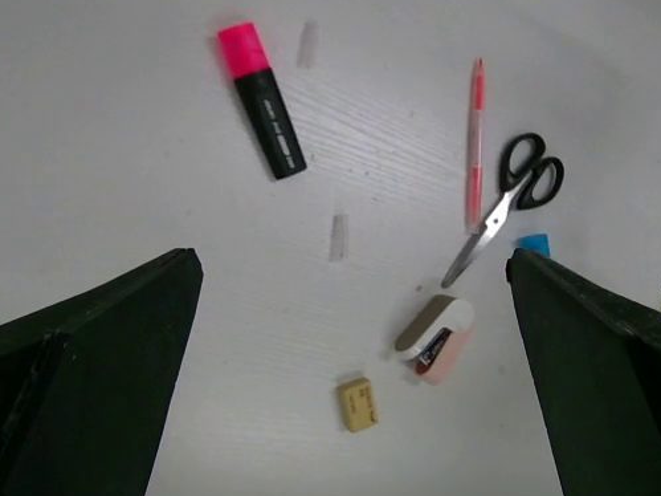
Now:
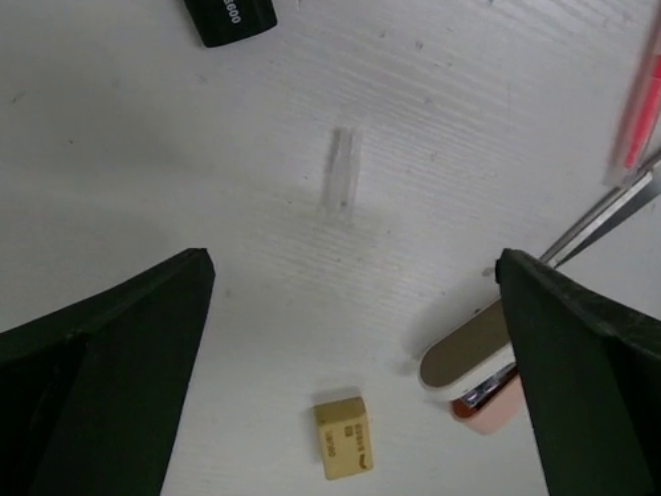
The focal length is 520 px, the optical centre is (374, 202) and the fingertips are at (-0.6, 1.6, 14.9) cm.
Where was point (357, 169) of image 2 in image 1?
[347, 234]
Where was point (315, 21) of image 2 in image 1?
[321, 165]
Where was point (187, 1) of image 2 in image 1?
[269, 160]
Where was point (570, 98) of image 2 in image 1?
[439, 192]
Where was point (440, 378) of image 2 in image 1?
[407, 346]
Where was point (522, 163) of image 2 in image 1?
[424, 226]
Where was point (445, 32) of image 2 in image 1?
[377, 167]
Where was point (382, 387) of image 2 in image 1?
[375, 369]
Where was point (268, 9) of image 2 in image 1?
[303, 161]
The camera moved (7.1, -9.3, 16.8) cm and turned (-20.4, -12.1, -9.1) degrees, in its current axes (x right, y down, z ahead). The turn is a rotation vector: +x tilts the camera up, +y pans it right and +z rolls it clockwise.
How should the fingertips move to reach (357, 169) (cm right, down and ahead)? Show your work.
Same point in image 1: (347, 234)
Lens distortion: small
With the camera's turn undone = (347, 234) rotated by (20.4, 12.1, 9.1) degrees = (470, 48)
Parallax in y = 48 - 169 = -121 px
Pixels from centre = 48 - 202 = -154 px
Depth = (focal length * move down - pixels from centre * move ahead) / parallax = (520 * (-9.3) - (-154) * 16.8) / (-121) = (-4836 - (-2587.2)) / (-121) = -2248.8 / (-121) = 18.6 cm
Right of the camera = (x - centre x) * depth / focal length = (357 - 374) * 18.6 / 520 = -0.6 cm
Down from the camera = (y - centre y) * depth / focal length = (169 - 202) * 18.6 / 520 = -1.2 cm
Offset = (right, down, depth) - fingertips = (-0.6, -1.2, 18.6) - (-0.6, 1.6, 14.9) = (0.0, -2.8, 3.7) cm
Between the fingers? no
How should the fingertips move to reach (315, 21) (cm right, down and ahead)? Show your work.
Same point in image 1: (321, 165)
Lens distortion: small
With the camera's turn undone = (321, 165) rotated by (20.4, 12.1, 9.1) degrees = (455, -35)
Parallax in x = 455 - 315 = 140 px
Pixels from centre = 455 - 374 = 81 px
Depth = (focal length * move right - pixels from centre * move ahead) / parallax = (520 * 7.1 - 81 * 16.8) / 140 = (3692 - 1360.8) / 140 = 2331.2 / 140 = 16.7 cm
Right of the camera = (x - centre x) * depth / focal length = (315 - 374) * 16.7 / 520 = -1.9 cm
Down from the camera = (y - centre y) * depth / focal length = (21 - 202) * 16.7 / 520 = -5.8 cm
Offset = (right, down, depth) - fingertips = (-1.9, -5.8, 16.7) - (-0.6, 1.6, 14.9) = (-1.3, -7.4, 1.8) cm
Between the fingers? no
